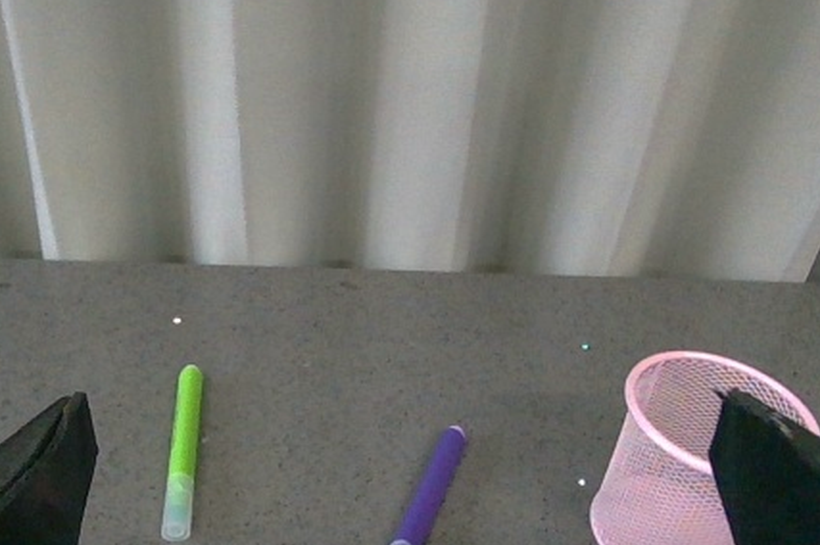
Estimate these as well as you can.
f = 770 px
> To point the jaws dead-on at the pink cup located at [684, 474], how much should they move horizontally and vertically in the gripper's own frame? Tell me briefly.
Translate 15.6cm right and 18.9cm down.
> Across and up/down, how far is the purple pen located at [419, 517] from where the TCP is pointing? Tell me briefly.
Move the gripper 4.5cm right and 26.5cm down.
> how far forward must the claw go to be level with the purple pen located at [419, 517]
Tell me briefly.
21.9cm forward.
> Does the TCP fall short of the pink cup located at [684, 474] after 8cm along its heading? True or false?
true
